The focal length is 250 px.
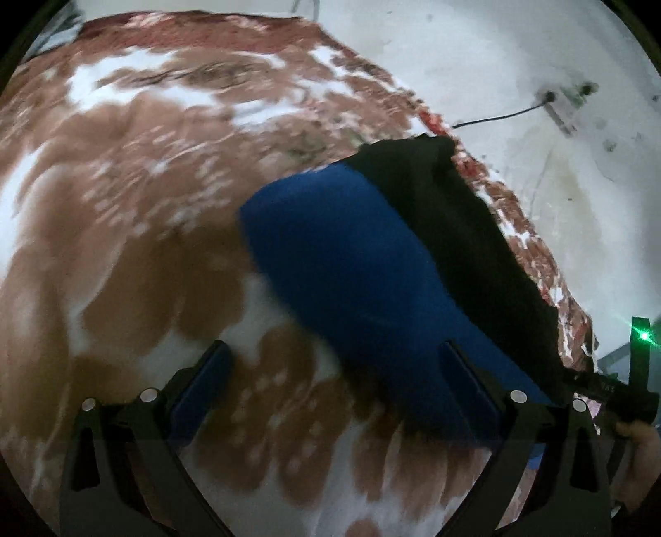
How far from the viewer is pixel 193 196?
0.12 m

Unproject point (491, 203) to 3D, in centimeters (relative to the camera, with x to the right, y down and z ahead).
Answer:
(45.1, -20.0, 61.2)

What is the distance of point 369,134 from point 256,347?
1.128 ft

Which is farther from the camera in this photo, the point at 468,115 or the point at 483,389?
the point at 468,115

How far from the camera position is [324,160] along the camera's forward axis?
0.742 ft

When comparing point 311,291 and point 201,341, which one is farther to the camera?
point 311,291

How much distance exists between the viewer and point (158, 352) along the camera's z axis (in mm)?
81

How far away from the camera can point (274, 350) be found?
11.4cm

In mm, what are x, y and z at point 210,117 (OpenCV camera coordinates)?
(-105, -132, 166)

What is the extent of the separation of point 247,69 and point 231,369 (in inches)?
14.52

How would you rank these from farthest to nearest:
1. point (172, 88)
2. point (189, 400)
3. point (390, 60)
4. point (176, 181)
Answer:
point (390, 60)
point (172, 88)
point (176, 181)
point (189, 400)

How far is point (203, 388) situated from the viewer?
3.02 inches

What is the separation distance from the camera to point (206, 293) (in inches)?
4.21

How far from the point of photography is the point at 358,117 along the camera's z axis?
0.36 metres

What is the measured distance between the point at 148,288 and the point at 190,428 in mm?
62

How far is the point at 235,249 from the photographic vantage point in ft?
0.42

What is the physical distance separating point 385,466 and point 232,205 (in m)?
0.17
